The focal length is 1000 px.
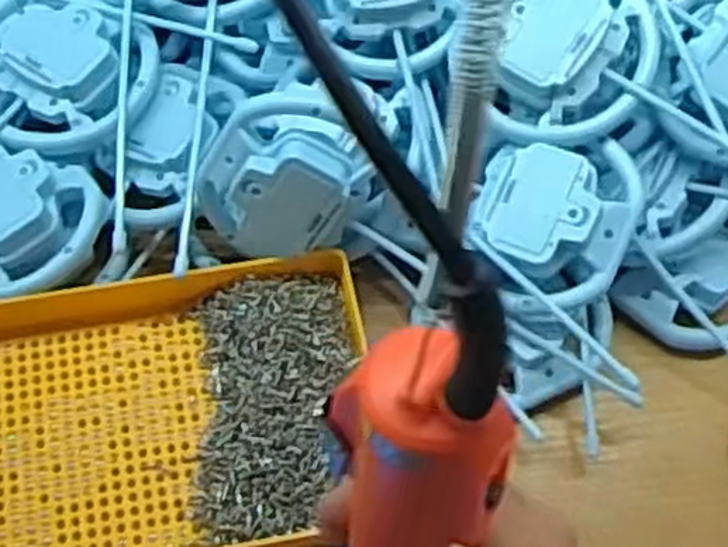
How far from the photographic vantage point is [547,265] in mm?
507

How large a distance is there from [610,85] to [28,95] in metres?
0.31

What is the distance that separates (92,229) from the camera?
0.52 meters

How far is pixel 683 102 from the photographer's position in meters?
0.54

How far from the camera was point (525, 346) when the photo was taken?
1.715ft

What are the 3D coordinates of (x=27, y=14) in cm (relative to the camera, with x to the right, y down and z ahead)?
(-18.8, -14.4, 54.9)

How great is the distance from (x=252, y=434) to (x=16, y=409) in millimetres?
123

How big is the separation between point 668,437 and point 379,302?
0.562ft

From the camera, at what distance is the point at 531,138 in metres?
0.52

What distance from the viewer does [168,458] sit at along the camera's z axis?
0.49 meters

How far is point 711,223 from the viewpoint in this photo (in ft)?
1.79

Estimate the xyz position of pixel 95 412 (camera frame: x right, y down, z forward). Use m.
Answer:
(-0.136, 0.070, 0.500)

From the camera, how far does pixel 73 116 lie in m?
0.52

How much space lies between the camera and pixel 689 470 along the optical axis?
0.53 meters

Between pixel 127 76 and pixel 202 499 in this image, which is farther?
pixel 127 76

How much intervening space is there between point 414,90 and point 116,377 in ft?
0.71

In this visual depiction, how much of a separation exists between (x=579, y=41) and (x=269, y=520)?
11.01 inches

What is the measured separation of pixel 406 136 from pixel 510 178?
0.06 m

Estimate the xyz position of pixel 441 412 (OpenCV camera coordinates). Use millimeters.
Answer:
(18, 32, 232)
